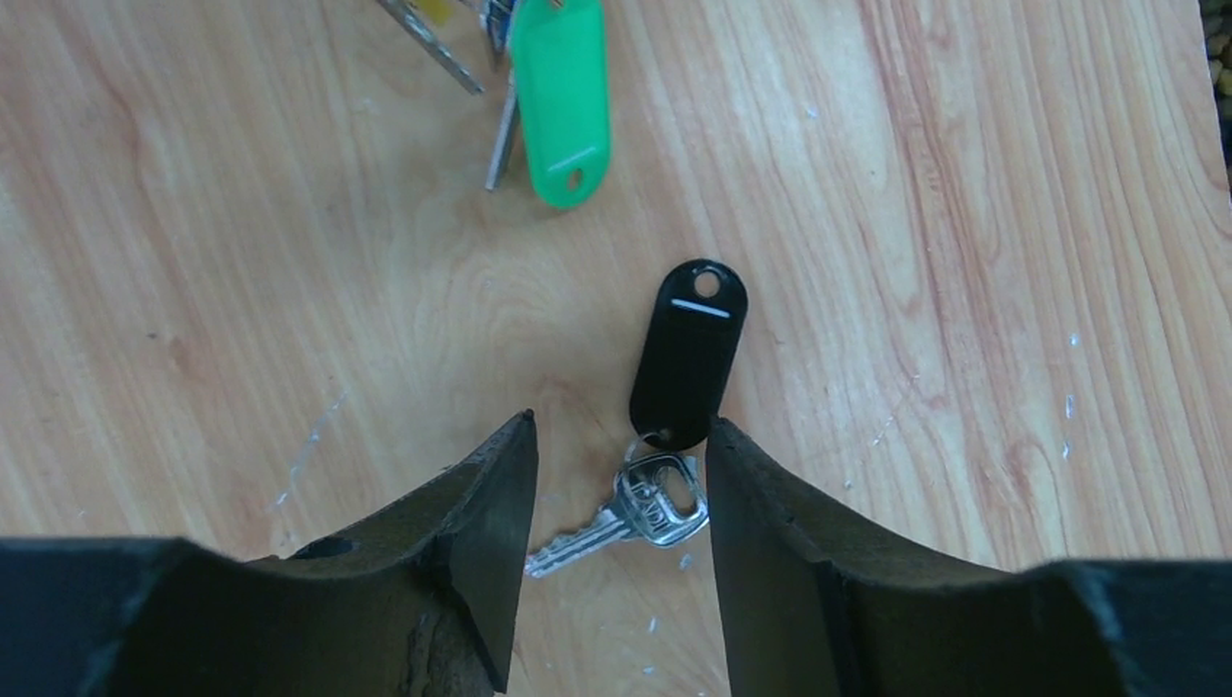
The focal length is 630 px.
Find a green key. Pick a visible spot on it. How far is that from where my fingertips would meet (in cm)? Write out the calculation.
Where the fingertips would meet: pixel (621, 428), depth ≈ 14.9 cm
Green key: pixel (558, 42), depth ≈ 12.5 cm
Ahead = object depth - fingertip depth = 12.5 - 14.9 = -2.4 cm
Right of the fingertips ≈ -1.2 cm
Down from the fingertips ≈ -8.0 cm
Distance = √(ahead² + right² + down²) = √((-2.4)² + (-1.2)² + (-8.0)²) = 8.4 cm
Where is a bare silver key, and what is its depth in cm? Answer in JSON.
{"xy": [639, 516], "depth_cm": 16.5}
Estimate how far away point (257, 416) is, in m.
0.170
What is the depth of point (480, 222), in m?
0.157
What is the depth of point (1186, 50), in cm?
13.8
